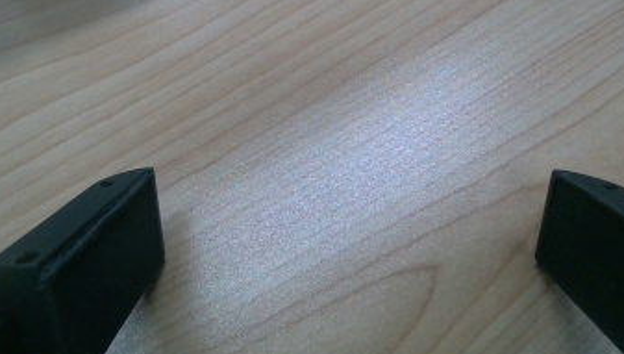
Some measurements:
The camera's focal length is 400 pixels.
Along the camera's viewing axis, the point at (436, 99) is 12 cm out.
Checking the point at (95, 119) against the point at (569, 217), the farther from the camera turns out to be the point at (95, 119).
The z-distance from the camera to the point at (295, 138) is 11 cm.
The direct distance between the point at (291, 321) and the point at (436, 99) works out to 7 cm.
